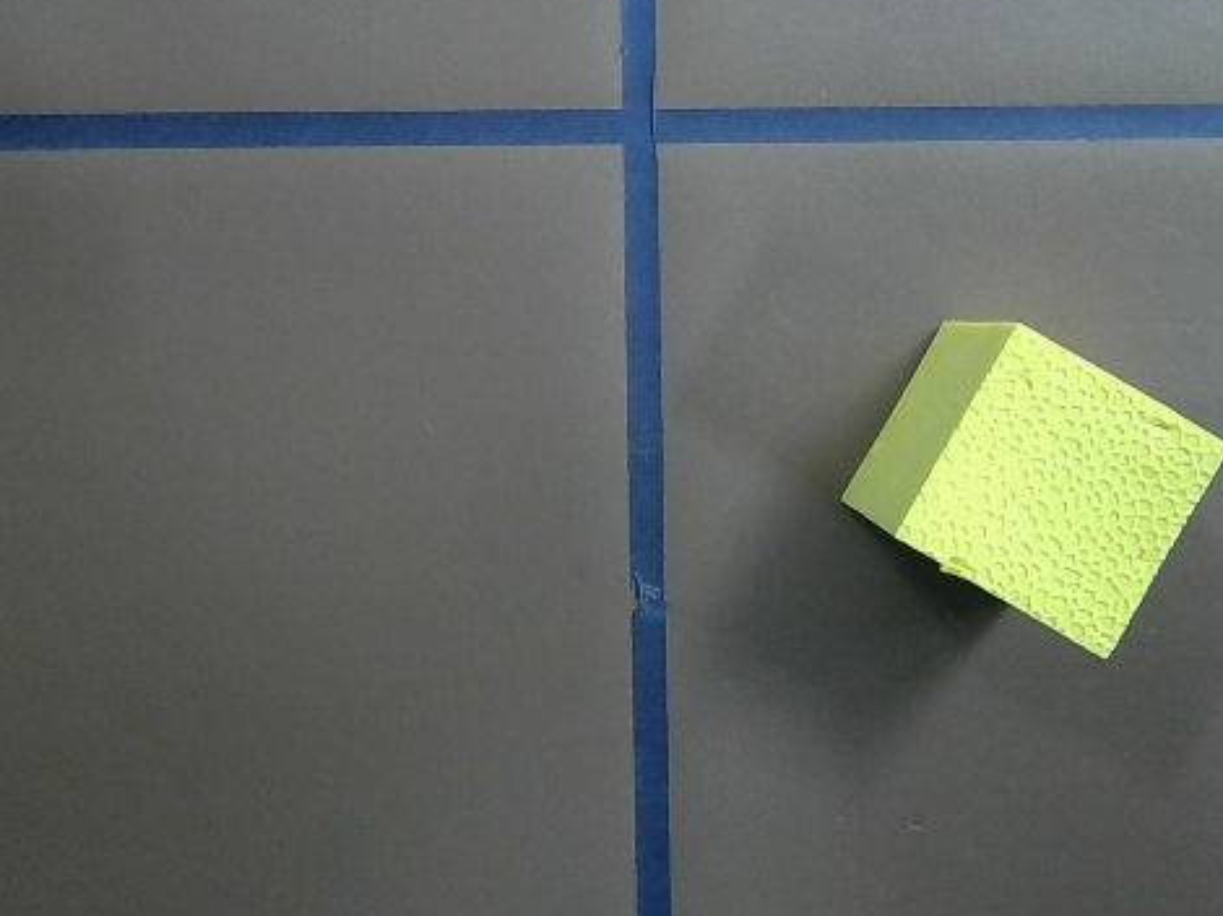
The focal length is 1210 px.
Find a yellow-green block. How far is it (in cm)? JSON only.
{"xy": [1026, 467], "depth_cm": 29.0}
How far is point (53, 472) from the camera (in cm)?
33.6
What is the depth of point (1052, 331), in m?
0.352
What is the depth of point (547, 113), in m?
0.343
